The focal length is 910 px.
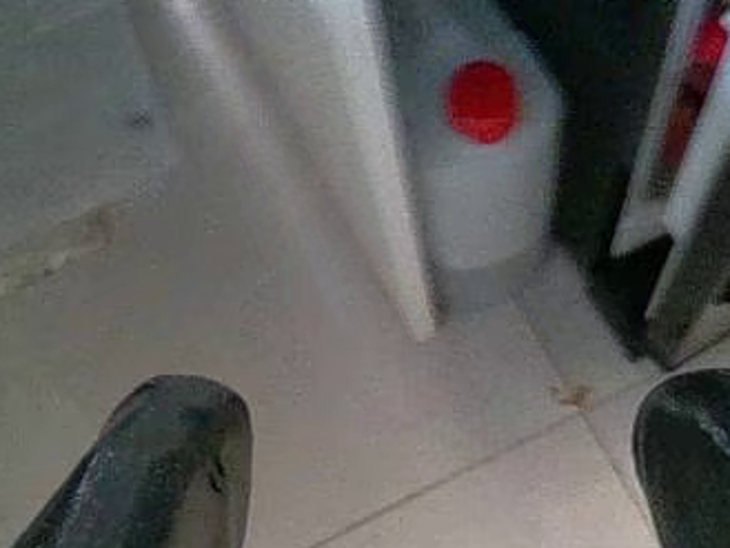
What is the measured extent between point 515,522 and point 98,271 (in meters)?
0.413

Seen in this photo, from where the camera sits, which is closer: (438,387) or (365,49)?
(365,49)

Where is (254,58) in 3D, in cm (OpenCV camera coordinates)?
(-9.8, -19.0, 83.2)

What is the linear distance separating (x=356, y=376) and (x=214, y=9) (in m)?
0.383

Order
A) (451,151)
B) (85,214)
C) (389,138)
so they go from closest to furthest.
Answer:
(389,138), (451,151), (85,214)

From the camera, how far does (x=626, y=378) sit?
0.677 m

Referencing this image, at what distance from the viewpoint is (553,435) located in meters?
0.668

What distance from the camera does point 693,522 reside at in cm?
8.9

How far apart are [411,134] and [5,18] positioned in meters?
0.555

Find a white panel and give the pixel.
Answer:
[305,89]

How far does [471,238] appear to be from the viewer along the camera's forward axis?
0.588 m

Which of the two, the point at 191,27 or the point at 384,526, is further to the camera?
the point at 191,27

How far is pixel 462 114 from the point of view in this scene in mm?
494

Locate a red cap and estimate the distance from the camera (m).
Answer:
[482, 96], 0.494 m

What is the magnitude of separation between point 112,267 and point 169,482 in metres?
0.745

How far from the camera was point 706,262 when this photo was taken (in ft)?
1.715

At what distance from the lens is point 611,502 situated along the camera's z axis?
642 mm

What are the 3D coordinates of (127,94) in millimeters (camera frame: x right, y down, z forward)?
(-215, -162, 849)

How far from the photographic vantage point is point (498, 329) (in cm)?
70.6
